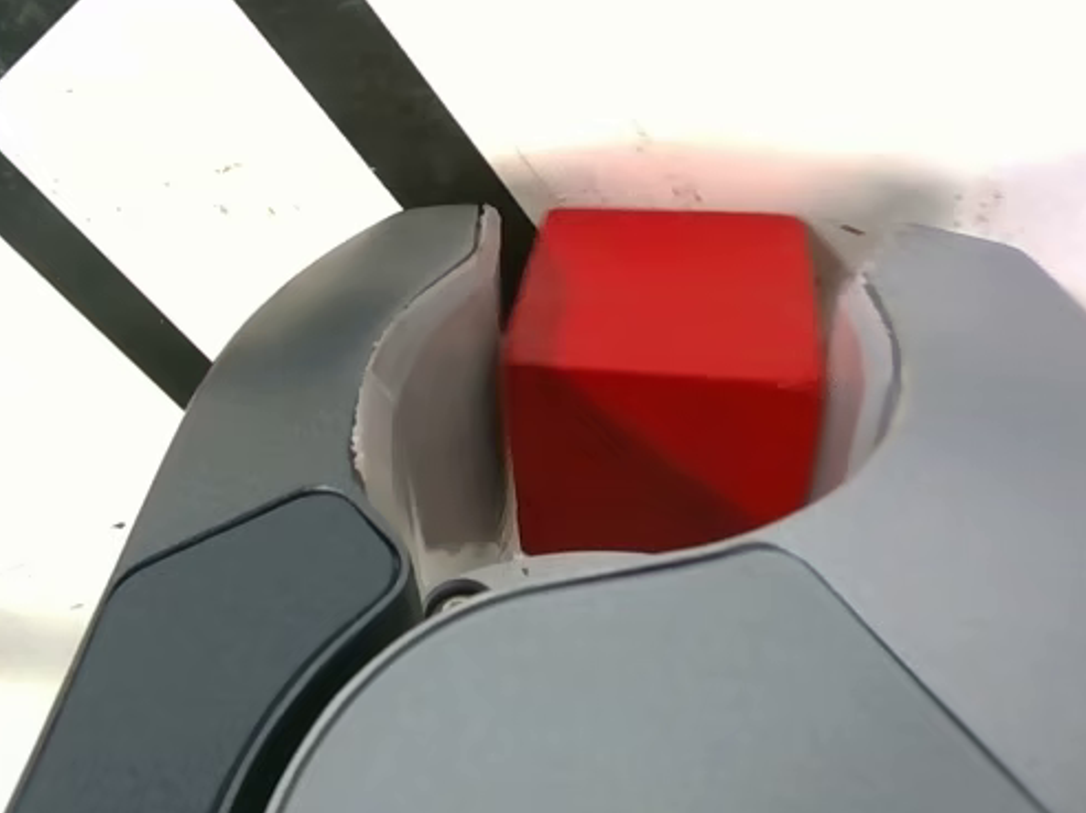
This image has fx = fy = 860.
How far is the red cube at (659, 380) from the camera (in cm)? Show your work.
Physical size ≈ 3.8 cm
Endpoints: (505, 380), (824, 380)
Apparent size = 824 − 505 = 319 px
Distance from the camera = focal length × physical size / apparent size = 860 × 3.8 / 319 = 10.2 cm
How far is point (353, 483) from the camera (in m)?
0.07
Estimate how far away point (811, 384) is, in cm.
10.0
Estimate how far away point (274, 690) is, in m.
0.06
